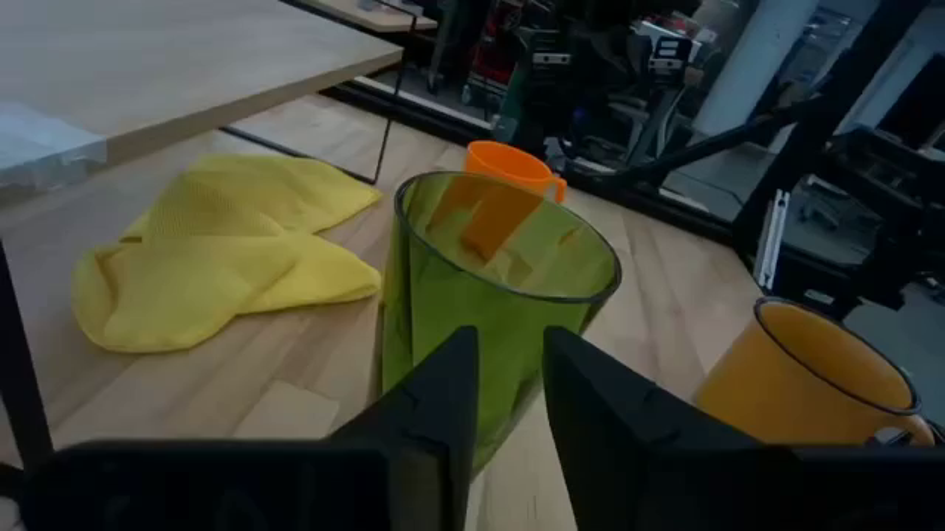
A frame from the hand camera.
How far ahead of the fingertips, in the direction they point, is the translucent green faceted tumbler near 495,301?
[a] 2 centimetres
[b] 15 centimetres
[c] 8 centimetres
[d] 4 centimetres

d

